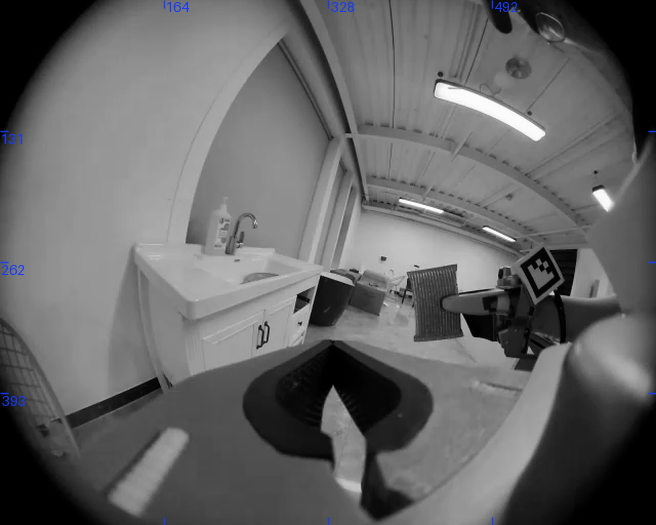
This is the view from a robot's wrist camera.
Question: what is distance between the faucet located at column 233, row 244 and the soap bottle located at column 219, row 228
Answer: 16 centimetres

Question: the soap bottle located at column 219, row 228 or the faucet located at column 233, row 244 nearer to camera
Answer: the soap bottle

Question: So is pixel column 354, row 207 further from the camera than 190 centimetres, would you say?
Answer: yes

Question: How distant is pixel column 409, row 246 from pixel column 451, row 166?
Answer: 250 centimetres

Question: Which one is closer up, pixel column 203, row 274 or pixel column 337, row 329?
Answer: pixel column 203, row 274

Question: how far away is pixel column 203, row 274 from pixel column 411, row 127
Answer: 276 centimetres

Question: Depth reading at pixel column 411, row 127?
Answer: 161 centimetres

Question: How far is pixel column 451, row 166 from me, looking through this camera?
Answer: 200 centimetres

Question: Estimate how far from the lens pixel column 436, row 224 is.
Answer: 385 centimetres

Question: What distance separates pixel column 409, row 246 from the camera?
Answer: 418 centimetres

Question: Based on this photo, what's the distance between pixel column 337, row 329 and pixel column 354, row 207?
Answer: 288 centimetres

